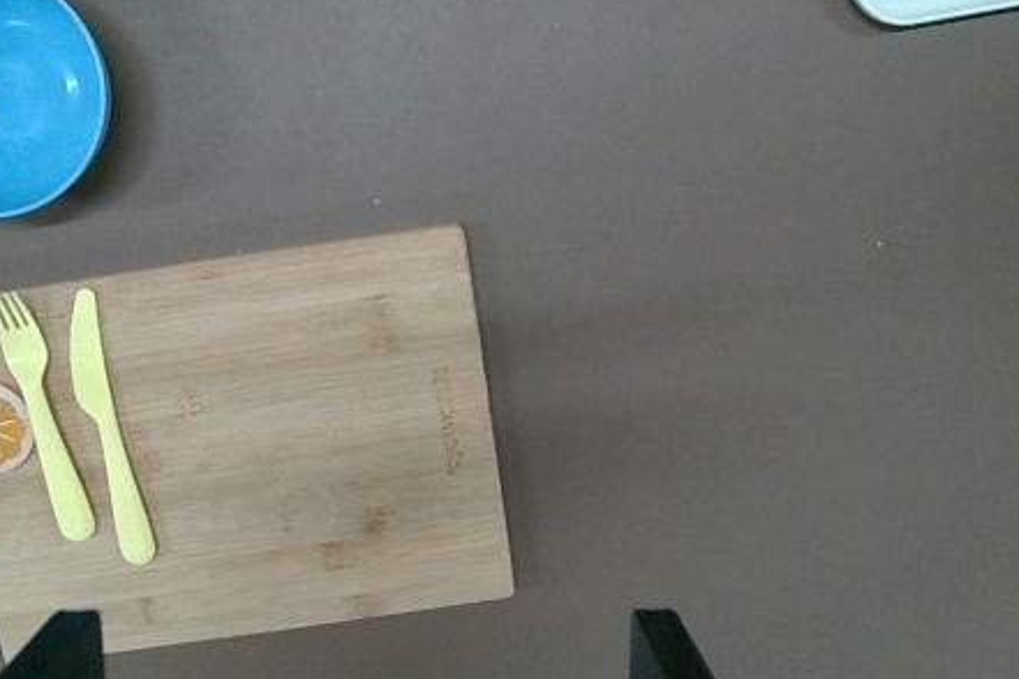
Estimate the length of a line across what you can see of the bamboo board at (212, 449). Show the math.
Actual size ≈ 23.8 cm
Edges: (186, 265), (239, 635)
Size in the image = sqrt((239 - 186)^2 + (635 - 265)^2) = 374 px
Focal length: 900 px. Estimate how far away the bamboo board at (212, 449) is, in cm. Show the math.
Depth = focal length * actual size / size in the image = 900 * 23.8 / 374 = 57.3 cm
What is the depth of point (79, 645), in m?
0.14
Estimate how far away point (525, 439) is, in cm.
56.1
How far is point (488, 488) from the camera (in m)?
0.55
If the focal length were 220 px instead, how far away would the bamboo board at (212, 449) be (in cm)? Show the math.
Depth = focal length * actual size / size in the image = 220 * 23.8 / 374 = 14.0 cm
